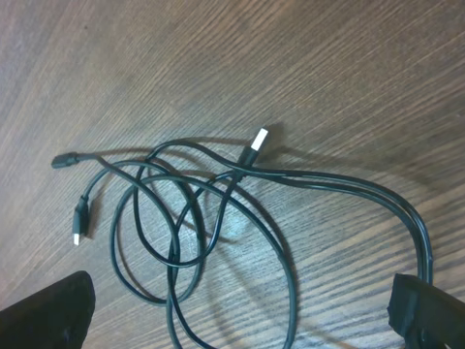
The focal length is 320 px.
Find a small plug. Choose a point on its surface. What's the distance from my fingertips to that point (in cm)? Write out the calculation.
Where the fingertips would meet: pixel (246, 289), depth ≈ 9.5 cm
Small plug: pixel (80, 212), depth ≈ 27.5 cm
Ahead = object depth - fingertip depth = 27.5 - 9.5 = 18.0 cm
Right of the fingertips ≈ -14.6 cm
Down from the fingertips ≈ 0.0 cm
Straight-line distance = √(ahead² + right² + down²) = √(18.0² + (-14.6)² + 0.0²) = 23.2 cm
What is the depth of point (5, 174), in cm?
36.3
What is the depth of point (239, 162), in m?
0.190
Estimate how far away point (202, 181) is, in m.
0.205
